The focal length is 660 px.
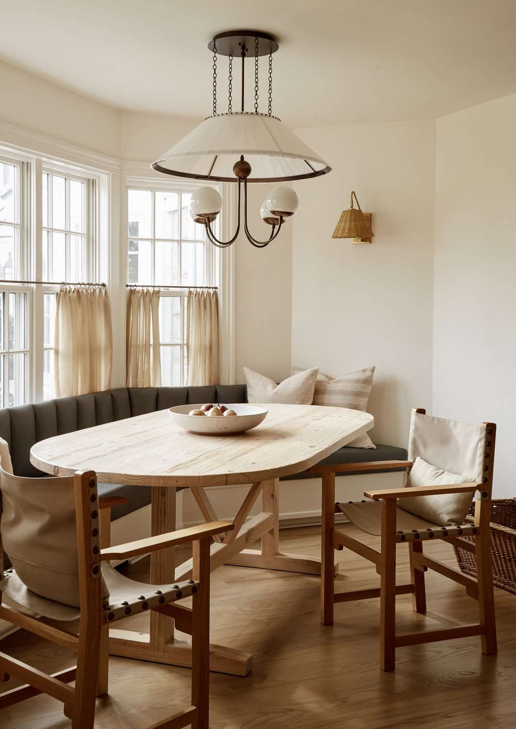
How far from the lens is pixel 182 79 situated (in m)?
3.96

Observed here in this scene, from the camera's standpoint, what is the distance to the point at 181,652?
263 cm

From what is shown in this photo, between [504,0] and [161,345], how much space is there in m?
3.08

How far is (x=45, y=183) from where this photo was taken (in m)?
4.25

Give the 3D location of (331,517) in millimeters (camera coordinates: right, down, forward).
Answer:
(335, 698, 3004)

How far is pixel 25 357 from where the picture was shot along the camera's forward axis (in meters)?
4.06

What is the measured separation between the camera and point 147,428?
298cm

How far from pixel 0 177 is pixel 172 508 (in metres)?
2.44

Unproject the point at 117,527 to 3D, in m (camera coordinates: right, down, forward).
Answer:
(-0.74, 0.85, 3.46)

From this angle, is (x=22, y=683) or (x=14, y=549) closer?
(x=14, y=549)

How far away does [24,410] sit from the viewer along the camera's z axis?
362 centimetres

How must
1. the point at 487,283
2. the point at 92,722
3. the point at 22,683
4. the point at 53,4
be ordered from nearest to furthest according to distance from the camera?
the point at 92,722 → the point at 22,683 → the point at 53,4 → the point at 487,283

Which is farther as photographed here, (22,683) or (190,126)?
(190,126)

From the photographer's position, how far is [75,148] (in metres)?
4.26

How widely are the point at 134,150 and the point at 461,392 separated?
2872mm

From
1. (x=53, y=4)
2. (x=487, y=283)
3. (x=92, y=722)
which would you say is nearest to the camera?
(x=92, y=722)

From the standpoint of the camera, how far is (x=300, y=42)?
11.0 ft

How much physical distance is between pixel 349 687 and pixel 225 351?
9.45 ft

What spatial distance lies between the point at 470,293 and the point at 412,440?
5.96 feet

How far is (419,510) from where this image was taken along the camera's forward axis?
9.42 ft

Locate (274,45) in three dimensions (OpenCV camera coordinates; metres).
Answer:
(0.09, -1.63, 3.37)

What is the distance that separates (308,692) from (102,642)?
0.79m

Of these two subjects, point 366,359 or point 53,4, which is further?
point 366,359
